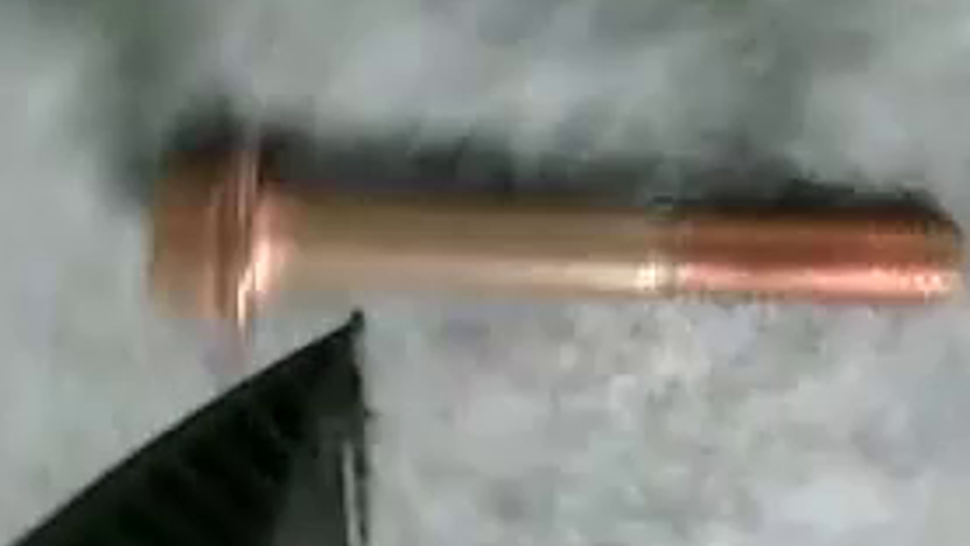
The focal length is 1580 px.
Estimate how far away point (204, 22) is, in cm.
15.1
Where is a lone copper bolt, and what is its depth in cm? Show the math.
Position in the image: (541, 246)
Opposite edges: (155, 234), (957, 234)
Span in the image = 957 - 155 = 802 px
Actual span ≈ 7.7 cm
Distance = focal length * actual span / span in the image = 1580 * 7.7 / 802 = 15.2 cm
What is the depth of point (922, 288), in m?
0.152
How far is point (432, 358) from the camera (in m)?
0.163
